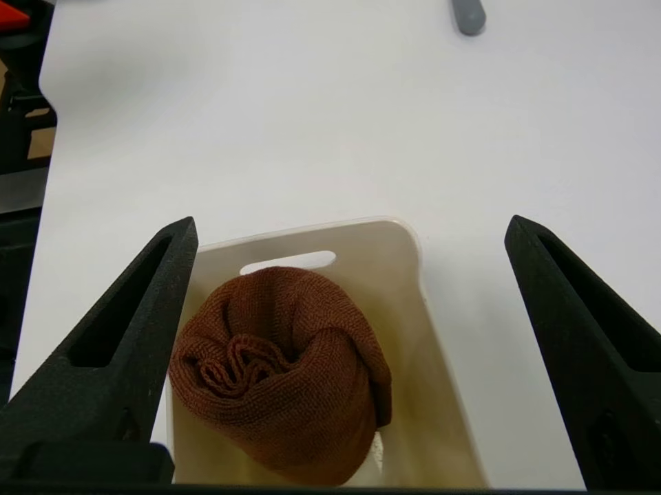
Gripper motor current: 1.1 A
Q1. What's nearer the camera in this picture, the surface at (381, 53) or the cream-white box seen at (412, 295)?
A1. The cream-white box seen at (412, 295).

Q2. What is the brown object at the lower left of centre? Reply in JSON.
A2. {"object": "bundled cloth"}

Q3. Along the viewing direction, how far away is the surface at (454, 468), in mm?
A3. 168 millimeters.

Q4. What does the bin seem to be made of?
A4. The bin seems to be made of plastic.

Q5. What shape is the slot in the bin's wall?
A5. It is a long oval with rounded ends.

Q6. Estimate the distance between the camera and the dark brown towel seen at (281, 371). Report lengths in mm.
A6. 155 millimeters.

Q7. What's the depth of the surface at (481, 309) in this frame, in mm?
A7. 290 millimeters.

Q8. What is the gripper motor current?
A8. 1.1 A

